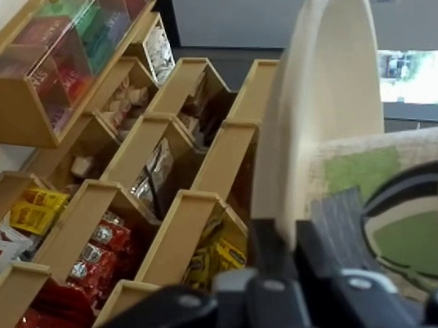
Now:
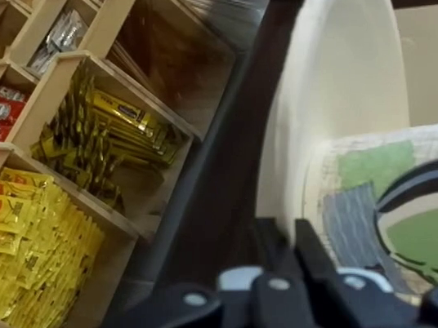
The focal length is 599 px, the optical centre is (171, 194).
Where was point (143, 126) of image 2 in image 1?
hidden
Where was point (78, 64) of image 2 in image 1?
[210, 207]
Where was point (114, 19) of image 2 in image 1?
[228, 161]
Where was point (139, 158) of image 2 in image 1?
hidden
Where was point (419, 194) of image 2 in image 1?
moved
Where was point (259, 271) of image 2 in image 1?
on the gripper
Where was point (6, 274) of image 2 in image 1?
out of view
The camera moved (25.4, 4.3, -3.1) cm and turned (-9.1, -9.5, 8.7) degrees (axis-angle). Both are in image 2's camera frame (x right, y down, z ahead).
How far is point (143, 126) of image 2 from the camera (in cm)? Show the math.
Match in image 1: hidden, so can't triangulate
Depth ≈ 72.5 cm
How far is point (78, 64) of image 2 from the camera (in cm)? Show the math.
Match in image 1: (210, 207)
Lens distortion: small
Without the rotation = (210, 207) rotated by (9.1, 9.5, -8.7) degrees = (307, 97)
Shift in x = 307 - 78 = 229 px
Pixels from centre = 307 - 171 = 136 px
Depth = (focal length × move right - pixels from centre × move ahead) / shift = (599 × 25.4 - 136 × (-3.1)) / 229 = (15214.6 - (-421.6)) / 229 = 15636.2 / 229 = 68.3 cm
